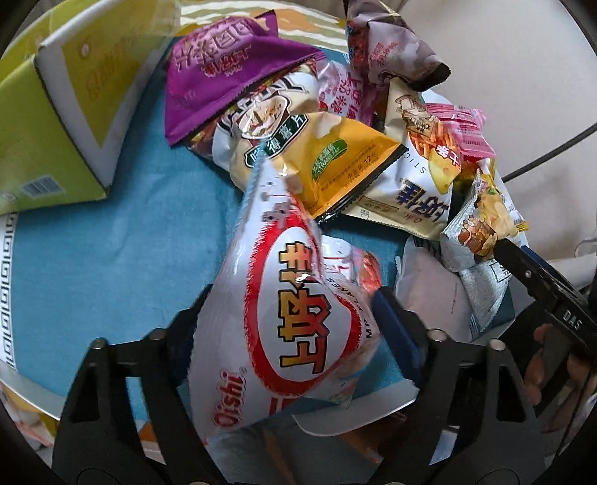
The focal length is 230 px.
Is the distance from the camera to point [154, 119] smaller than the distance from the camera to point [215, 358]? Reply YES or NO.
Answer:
NO
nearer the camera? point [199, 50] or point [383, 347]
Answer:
Closer: point [199, 50]
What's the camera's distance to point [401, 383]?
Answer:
I'd estimate 140 mm.
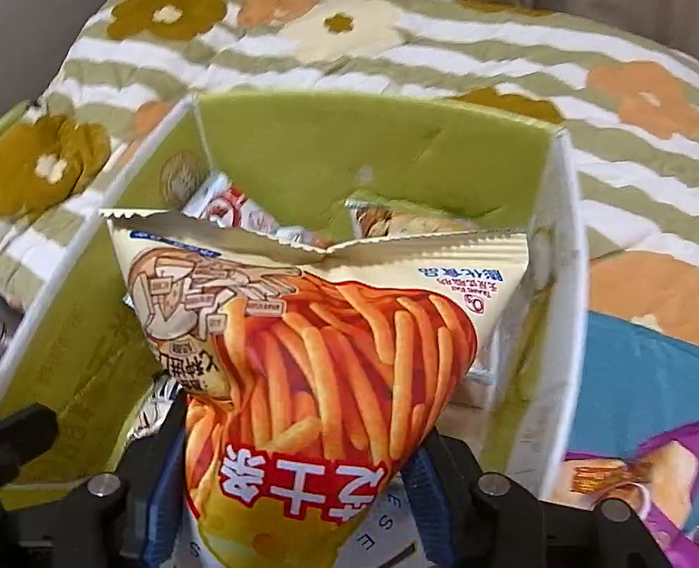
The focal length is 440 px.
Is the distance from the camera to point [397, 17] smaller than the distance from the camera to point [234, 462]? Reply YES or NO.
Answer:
NO
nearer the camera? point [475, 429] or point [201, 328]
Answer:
Closer: point [201, 328]
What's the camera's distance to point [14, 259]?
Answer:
I'd estimate 614 mm.
